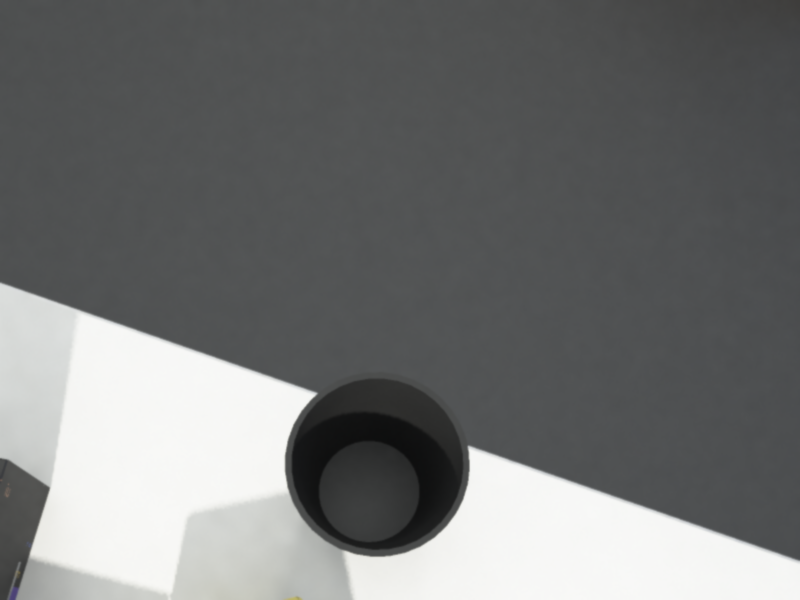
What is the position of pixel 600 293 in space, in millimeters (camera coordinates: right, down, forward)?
(273, -9, 1316)

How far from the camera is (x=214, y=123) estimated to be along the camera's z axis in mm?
1362

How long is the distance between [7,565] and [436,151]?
3.315ft

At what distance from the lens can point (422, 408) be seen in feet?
1.494

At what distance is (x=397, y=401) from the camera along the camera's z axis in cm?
46.2

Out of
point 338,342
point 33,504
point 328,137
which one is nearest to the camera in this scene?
point 33,504

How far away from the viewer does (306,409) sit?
0.435 metres

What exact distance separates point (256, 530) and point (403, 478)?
80mm

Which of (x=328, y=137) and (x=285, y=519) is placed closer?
(x=285, y=519)

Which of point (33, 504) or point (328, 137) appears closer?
point (33, 504)

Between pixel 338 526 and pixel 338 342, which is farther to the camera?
pixel 338 342

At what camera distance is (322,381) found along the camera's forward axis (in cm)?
124.1

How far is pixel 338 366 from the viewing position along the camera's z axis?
4.102ft

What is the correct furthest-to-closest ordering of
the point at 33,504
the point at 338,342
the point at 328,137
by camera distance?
the point at 328,137 > the point at 338,342 > the point at 33,504

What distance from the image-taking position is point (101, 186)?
131.4cm

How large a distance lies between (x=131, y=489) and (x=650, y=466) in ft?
2.882

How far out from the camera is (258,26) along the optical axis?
142.5 cm

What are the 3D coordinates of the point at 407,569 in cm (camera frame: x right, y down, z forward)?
(0.4, 13.7, 49.2)

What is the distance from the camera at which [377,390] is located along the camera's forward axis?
1.491 ft

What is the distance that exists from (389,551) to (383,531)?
78 millimetres

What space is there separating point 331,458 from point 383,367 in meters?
0.750

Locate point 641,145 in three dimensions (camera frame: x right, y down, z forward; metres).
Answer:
(0.351, -0.224, 1.405)

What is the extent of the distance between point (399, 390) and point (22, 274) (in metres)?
0.950
